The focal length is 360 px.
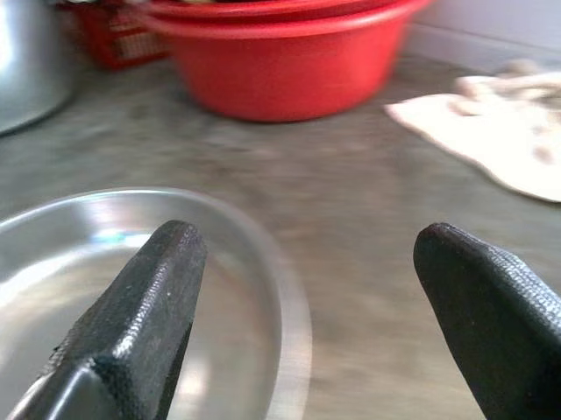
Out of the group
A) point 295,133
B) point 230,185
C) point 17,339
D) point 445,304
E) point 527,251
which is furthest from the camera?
point 295,133

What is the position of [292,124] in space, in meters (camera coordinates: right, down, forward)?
(0.009, -0.077, 0.333)

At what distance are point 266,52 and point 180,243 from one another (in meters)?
0.209

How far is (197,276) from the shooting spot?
88 mm

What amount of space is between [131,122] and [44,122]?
0.091m

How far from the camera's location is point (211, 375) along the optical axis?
0.502 feet

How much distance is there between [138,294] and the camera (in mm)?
64

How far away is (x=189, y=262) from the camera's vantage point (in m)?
0.084

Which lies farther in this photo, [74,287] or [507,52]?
[507,52]

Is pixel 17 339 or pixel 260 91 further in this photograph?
pixel 260 91

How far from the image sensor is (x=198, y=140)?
1.044 feet

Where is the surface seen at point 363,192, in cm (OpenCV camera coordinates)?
(5.8, -1.1, 25.7)

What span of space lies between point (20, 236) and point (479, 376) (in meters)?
0.210

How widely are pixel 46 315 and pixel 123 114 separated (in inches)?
9.40

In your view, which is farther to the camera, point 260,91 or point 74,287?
point 260,91

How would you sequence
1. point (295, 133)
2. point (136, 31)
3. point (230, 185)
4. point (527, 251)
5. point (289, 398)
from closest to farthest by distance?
point (289, 398) < point (527, 251) < point (230, 185) < point (295, 133) < point (136, 31)

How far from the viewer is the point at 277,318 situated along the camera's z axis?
0.149 meters

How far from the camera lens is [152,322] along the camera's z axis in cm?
6.3

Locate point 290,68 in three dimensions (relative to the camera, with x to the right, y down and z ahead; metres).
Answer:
(0.006, -0.105, 0.269)

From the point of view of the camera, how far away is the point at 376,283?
7.70 inches

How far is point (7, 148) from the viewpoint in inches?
12.51

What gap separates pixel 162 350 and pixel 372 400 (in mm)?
117

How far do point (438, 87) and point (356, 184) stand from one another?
0.644 feet
